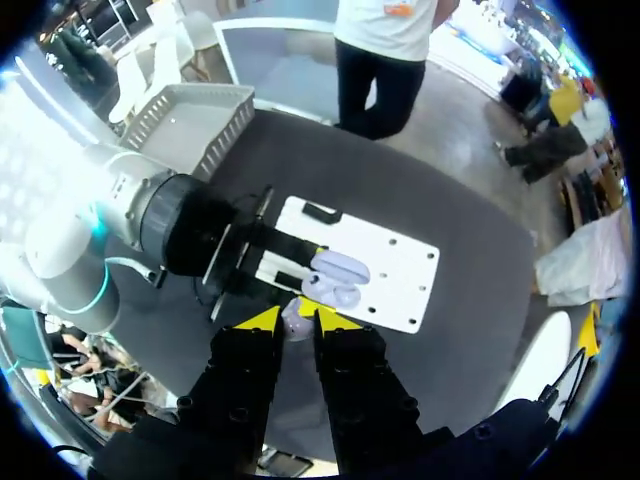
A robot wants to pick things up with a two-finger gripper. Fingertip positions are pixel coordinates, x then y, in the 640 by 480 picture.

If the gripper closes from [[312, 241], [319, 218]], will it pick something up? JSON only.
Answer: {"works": false, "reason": "finger_hits_object"}

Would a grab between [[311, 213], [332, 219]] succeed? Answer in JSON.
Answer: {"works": false, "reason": "too_narrow"}

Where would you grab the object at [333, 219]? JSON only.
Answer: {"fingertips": [[318, 228], [325, 206]]}

